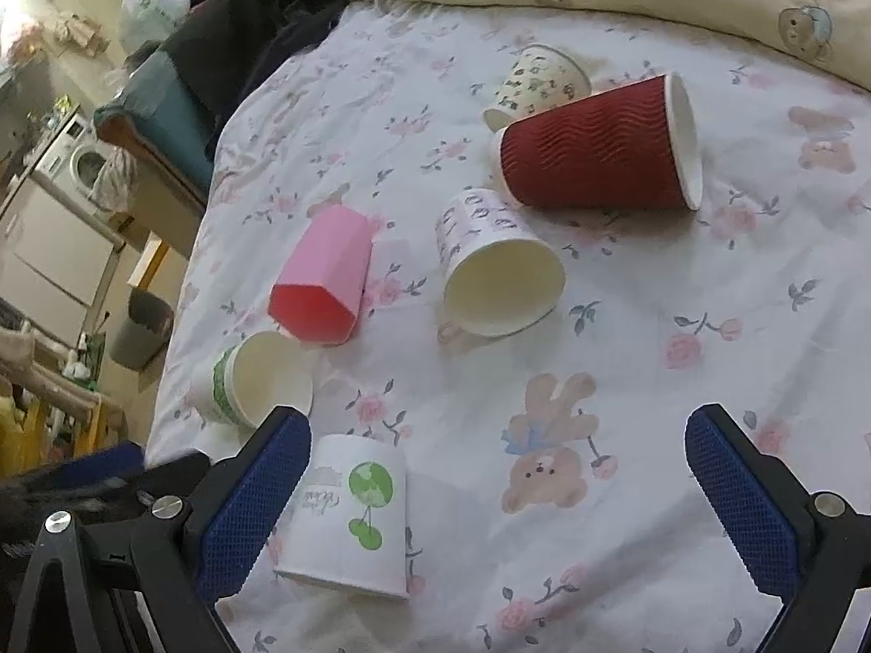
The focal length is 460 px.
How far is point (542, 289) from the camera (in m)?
0.262
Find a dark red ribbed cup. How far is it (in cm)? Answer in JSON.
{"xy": [625, 145], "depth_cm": 24.0}
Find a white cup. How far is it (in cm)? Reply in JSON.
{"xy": [344, 531], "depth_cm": 18.2}
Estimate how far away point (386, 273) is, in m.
0.345
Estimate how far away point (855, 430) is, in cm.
15.7
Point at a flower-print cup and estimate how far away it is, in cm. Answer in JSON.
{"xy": [505, 279], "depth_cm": 25.0}
